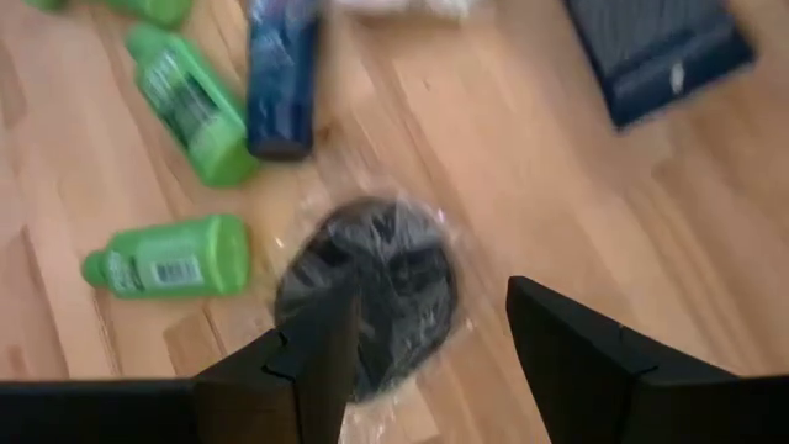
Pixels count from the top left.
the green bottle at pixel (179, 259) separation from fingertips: 13.8 cm
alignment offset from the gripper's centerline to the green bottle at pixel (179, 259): left by 11.5 cm / down by 2.6 cm
